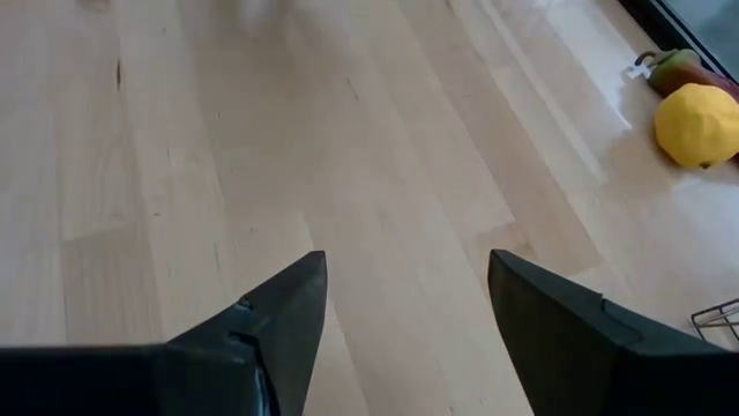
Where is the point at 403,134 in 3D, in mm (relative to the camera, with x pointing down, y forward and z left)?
(-54, 282, -26)

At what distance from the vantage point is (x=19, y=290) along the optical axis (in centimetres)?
20.5

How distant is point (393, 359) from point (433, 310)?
0.126ft

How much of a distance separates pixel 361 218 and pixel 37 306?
187 millimetres

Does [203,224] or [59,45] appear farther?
[59,45]

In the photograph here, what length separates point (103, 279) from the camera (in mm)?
213

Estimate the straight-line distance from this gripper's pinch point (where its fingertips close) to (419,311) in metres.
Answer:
0.128

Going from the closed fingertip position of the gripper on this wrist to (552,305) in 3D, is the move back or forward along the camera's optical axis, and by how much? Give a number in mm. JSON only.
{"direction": "back", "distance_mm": 35}

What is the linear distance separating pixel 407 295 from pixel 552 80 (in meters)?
0.236

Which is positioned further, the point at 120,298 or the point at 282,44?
the point at 282,44

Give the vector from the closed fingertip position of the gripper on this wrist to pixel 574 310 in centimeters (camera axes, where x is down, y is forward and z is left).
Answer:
(0.0, -4.0, -2.7)

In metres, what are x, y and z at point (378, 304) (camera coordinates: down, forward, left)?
(0.058, 0.226, -0.005)

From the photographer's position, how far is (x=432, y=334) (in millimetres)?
223

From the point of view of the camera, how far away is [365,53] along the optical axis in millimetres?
312

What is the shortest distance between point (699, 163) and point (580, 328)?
0.311 metres

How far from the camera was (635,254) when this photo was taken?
0.864 ft

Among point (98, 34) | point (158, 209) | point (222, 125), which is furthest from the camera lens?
point (98, 34)

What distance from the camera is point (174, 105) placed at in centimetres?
26.8

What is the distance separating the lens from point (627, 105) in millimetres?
326

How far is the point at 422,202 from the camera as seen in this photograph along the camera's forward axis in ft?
0.851

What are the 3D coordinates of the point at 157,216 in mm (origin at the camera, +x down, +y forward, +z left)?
(6, 232, 131)

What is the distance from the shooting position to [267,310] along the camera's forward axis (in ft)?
0.232

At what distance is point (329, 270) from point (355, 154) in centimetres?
8.7

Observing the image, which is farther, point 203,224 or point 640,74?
point 640,74

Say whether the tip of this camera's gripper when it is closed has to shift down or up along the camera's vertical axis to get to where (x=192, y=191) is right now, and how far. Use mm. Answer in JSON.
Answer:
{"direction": "up", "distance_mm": 29}

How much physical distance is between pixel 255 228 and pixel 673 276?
11.28 inches

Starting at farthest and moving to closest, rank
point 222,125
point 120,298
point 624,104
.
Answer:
point 624,104, point 222,125, point 120,298
